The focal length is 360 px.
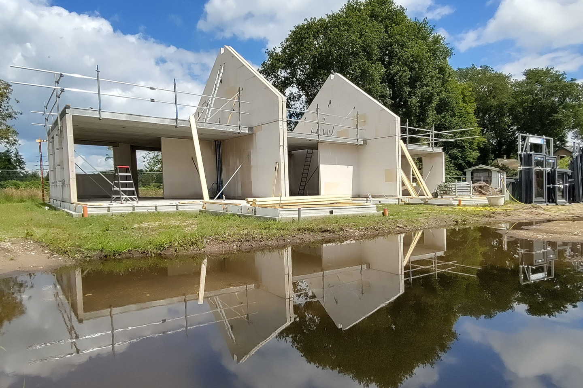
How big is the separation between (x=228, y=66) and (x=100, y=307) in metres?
15.4

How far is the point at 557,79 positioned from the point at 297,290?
144ft

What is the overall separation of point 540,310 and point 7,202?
2084cm

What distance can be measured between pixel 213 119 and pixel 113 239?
13277 millimetres

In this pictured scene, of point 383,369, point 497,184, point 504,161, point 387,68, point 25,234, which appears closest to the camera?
point 383,369

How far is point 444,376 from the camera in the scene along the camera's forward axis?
269 centimetres

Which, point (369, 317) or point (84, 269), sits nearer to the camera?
point (369, 317)

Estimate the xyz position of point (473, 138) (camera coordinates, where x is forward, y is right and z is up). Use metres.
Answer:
(32.97, 16.91, 5.12)

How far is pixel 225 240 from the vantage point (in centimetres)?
746

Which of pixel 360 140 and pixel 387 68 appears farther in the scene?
pixel 387 68

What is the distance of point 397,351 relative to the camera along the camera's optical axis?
3016 millimetres

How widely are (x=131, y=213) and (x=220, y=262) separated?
21.3 feet

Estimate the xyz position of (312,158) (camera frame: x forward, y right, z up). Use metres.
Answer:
(22.17, 1.30, 2.21)

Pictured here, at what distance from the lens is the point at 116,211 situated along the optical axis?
37.6ft

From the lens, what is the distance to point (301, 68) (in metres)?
28.7

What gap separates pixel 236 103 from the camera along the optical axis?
17.1 m

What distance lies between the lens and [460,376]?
2695mm

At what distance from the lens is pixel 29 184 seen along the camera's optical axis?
22000 millimetres

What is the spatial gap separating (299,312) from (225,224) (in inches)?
208

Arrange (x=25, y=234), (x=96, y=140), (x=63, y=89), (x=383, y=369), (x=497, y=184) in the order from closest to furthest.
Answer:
(x=383, y=369)
(x=25, y=234)
(x=63, y=89)
(x=96, y=140)
(x=497, y=184)

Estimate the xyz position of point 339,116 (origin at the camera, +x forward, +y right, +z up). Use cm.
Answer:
(1828, 247, 399)

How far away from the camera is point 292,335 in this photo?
11.1 ft
